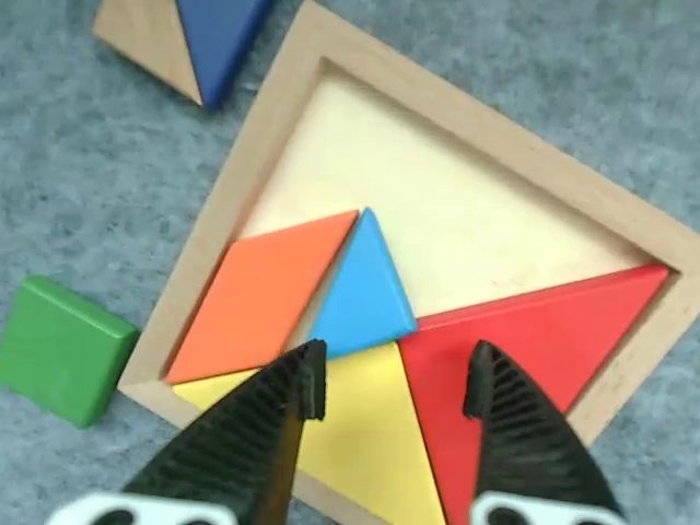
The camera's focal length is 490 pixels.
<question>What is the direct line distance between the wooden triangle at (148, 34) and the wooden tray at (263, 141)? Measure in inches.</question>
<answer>1.5 inches.</answer>
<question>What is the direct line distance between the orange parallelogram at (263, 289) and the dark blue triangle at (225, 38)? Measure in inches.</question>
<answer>2.5 inches.</answer>
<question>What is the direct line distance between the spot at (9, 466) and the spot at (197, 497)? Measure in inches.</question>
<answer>5.4 inches.</answer>
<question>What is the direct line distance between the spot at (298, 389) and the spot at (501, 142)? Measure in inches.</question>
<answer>2.9 inches.</answer>
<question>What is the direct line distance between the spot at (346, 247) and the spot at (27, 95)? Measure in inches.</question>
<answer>4.0 inches.</answer>
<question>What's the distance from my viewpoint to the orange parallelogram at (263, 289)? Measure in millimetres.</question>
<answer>133 millimetres.</answer>
